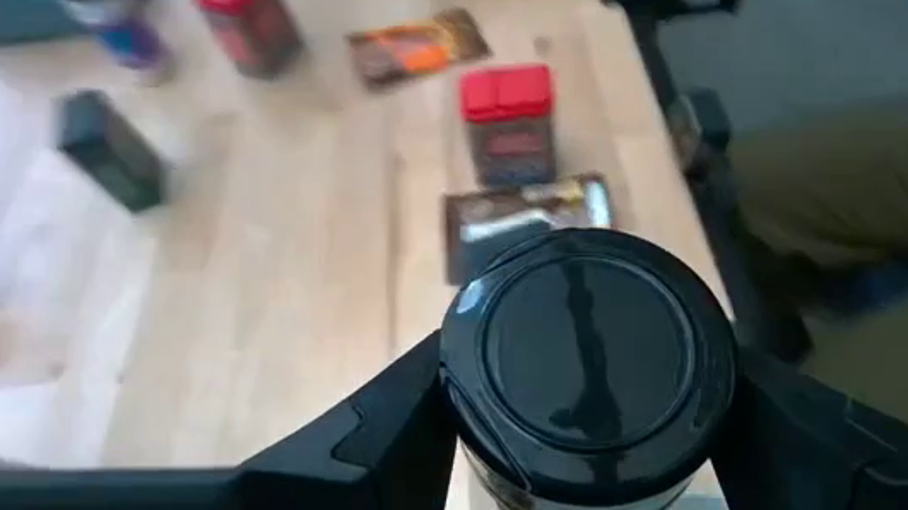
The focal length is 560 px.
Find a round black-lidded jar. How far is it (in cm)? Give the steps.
Pixel: (589, 343)
Edge pixels: (469, 456), (723, 315)
Apparent size = √((723 − 469)² + (456 − 315)²) = 291 px
True size ≈ 4.3 cm
Distance = focal length × true size / apparent size = 560 × 4.3 / 291 = 8.3 cm
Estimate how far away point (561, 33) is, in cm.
53.2
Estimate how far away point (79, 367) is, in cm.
38.5
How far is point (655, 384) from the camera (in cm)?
7.7
